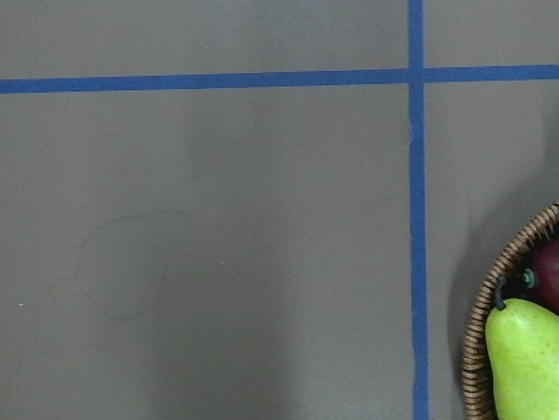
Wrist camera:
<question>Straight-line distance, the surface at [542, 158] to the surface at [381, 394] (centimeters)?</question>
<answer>18.8</answer>
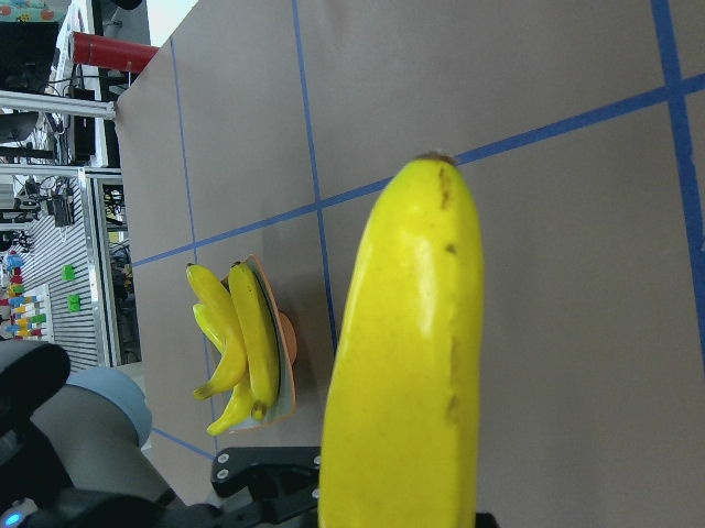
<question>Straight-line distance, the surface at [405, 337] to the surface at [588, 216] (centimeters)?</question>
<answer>30.5</answer>
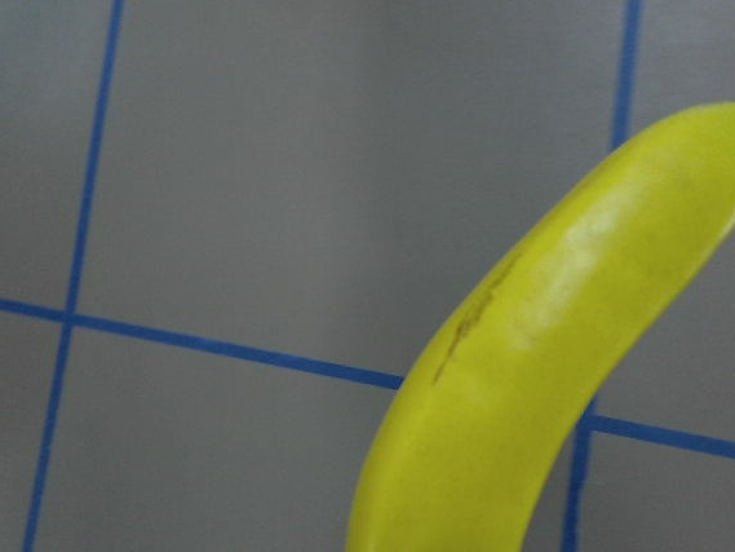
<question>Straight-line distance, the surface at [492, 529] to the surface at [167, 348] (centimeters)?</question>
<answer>39.2</answer>
